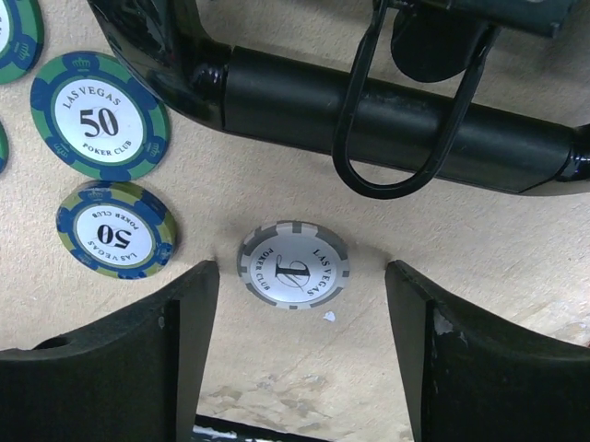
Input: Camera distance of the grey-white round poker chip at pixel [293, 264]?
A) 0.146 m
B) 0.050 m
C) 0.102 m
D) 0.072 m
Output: A)
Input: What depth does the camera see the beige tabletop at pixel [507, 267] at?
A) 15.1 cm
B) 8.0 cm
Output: A)
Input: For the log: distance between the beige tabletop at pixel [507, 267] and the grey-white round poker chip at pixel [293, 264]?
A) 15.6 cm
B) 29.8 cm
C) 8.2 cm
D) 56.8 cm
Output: C)
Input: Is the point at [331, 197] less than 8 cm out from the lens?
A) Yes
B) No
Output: B)
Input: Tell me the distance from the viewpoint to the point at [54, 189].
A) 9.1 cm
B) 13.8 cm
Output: B)
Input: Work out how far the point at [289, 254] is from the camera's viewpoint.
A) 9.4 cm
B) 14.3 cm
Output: B)
